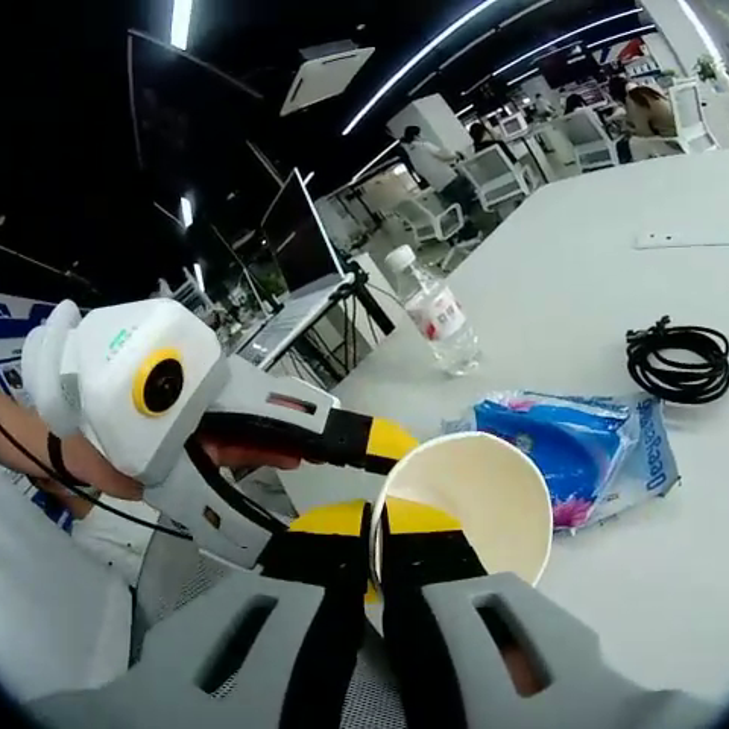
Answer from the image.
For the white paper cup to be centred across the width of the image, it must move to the left.
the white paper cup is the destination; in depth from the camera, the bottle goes closer
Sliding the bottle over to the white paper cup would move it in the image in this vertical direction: down.
